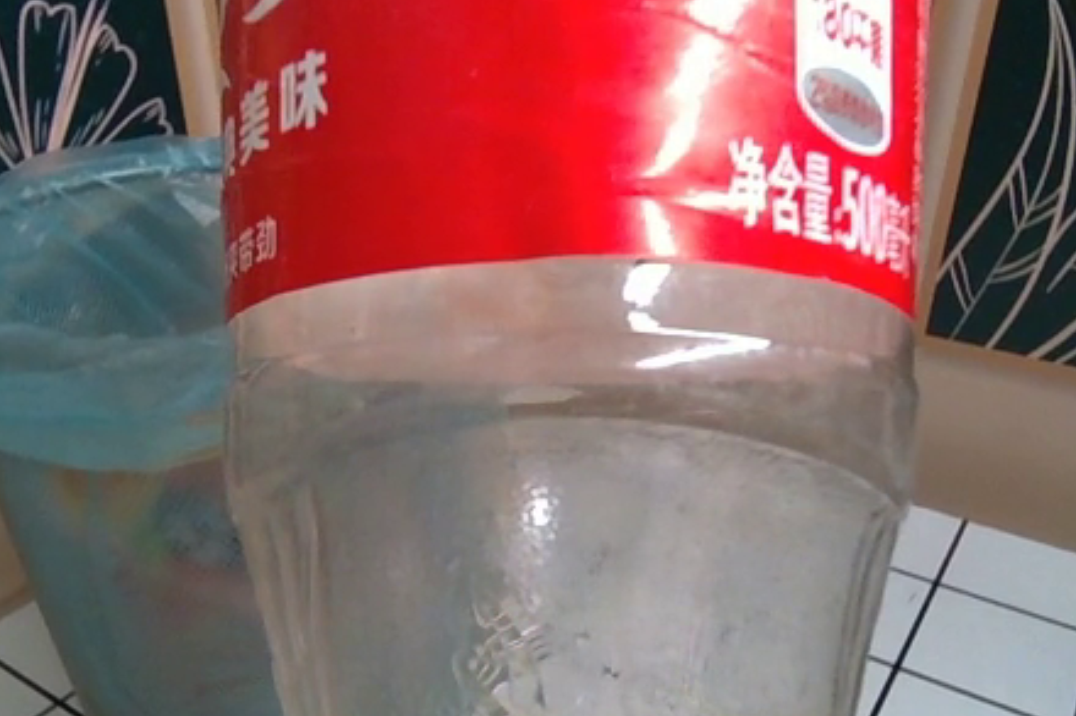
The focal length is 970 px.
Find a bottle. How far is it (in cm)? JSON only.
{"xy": [573, 145], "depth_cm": 6.2}
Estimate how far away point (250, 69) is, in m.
0.07
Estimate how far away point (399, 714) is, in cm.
6.6
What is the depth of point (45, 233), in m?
0.46
